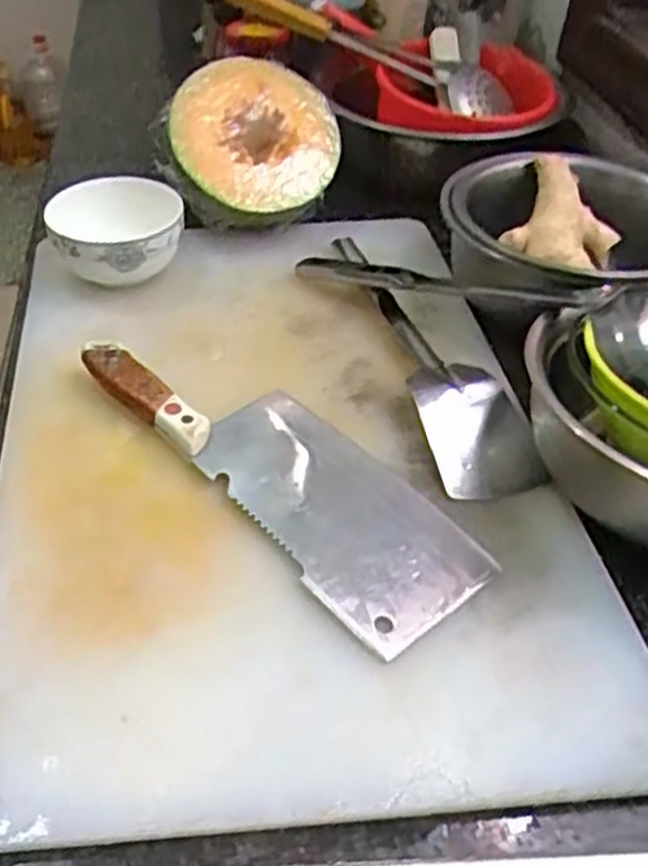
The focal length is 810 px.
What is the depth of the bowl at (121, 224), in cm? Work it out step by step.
Edges: (45, 228), (184, 228)
True size: about 11.8 cm
Size in the image = 184 - 45 = 139 px
Depth = focal length * true size / size in the image = 810 * 11.8 / 139 = 68.8 cm
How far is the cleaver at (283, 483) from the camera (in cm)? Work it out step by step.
Edges: (100, 343), (411, 646)
True size: about 27.9 cm
Size in the image = sqrt((411 - 100)^2 + (646 - 343)^2) = 434 px
Depth = focal length * true size / size in the image = 810 * 27.9 / 434 = 52.1 cm
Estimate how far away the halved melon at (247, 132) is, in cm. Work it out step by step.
Edges: (152, 140), (341, 140)
True size: about 17.5 cm
Size in the image = 341 - 152 = 189 px
Depth = focal length * true size / size in the image = 810 * 17.5 / 189 = 75.0 cm
